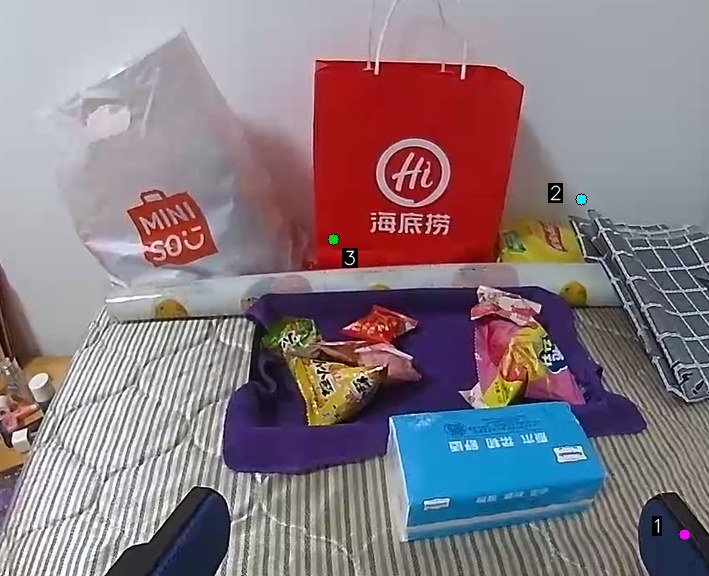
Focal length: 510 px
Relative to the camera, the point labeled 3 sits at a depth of 625 mm.
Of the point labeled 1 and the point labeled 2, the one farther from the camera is the point labeled 2.
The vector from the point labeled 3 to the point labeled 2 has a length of 399 mm.
